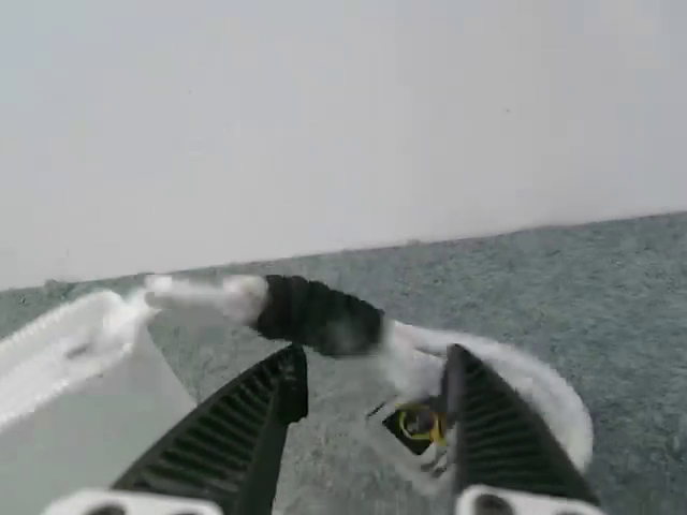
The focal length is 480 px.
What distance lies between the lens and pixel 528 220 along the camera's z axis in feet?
1.503

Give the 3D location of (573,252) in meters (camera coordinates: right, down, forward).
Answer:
(0.187, -0.005, 0.411)

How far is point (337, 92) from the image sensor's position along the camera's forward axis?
0.420 m

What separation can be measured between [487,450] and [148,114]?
45.6 centimetres

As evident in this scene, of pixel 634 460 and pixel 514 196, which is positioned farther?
pixel 514 196

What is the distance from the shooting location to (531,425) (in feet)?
0.299

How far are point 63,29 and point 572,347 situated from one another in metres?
0.487

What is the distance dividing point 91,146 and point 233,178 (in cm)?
14.1

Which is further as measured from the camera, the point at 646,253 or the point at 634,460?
the point at 646,253

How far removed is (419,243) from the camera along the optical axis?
1.619 feet

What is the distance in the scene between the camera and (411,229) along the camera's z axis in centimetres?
48.6

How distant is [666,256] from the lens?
1.260ft

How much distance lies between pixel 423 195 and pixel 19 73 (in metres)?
0.390

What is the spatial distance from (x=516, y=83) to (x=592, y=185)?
0.116 meters

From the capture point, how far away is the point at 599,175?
0.422 meters

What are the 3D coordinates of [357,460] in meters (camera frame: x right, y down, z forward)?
(0.003, 0.132, 0.317)

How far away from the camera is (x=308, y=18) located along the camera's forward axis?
0.389m

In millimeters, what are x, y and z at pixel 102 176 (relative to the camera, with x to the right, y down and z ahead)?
(-254, -83, 493)

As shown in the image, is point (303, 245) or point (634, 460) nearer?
point (634, 460)

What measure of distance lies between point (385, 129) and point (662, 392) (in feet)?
0.945

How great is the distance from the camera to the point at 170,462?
8.1 centimetres
